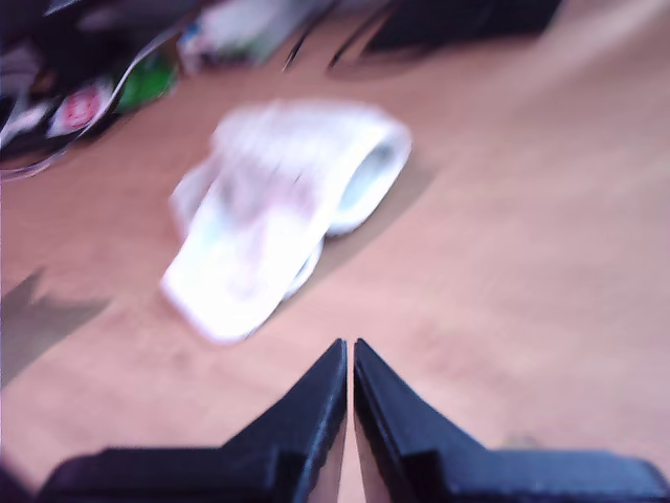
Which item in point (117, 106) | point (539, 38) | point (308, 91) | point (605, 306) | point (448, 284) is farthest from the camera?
point (117, 106)

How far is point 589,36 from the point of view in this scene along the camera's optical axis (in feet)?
1.067

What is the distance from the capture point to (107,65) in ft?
2.346

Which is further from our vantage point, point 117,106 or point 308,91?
point 117,106

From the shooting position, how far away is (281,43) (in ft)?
1.874

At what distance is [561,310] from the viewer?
19.9 centimetres

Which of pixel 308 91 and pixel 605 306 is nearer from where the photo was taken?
pixel 605 306

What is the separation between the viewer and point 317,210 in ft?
0.913

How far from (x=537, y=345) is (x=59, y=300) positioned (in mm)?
355

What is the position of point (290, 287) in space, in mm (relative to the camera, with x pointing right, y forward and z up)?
(-30, 273, -19)

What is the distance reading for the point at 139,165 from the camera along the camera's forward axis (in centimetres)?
49.2

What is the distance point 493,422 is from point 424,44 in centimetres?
34.3

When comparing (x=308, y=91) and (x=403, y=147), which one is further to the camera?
(x=308, y=91)

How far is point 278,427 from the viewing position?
0.277ft

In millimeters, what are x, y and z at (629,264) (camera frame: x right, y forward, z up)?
(121, 201, -4)

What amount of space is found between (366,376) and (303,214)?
19.2 centimetres

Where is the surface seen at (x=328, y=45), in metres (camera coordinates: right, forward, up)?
(-0.015, 0.505, 0.221)

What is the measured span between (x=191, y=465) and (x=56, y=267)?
42.9cm

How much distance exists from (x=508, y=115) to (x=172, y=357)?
0.255 meters

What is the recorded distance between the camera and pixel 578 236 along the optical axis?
8.69 inches

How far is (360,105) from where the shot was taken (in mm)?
392

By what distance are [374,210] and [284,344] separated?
10.1cm

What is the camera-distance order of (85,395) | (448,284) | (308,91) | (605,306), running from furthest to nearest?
(308,91) > (85,395) > (448,284) > (605,306)
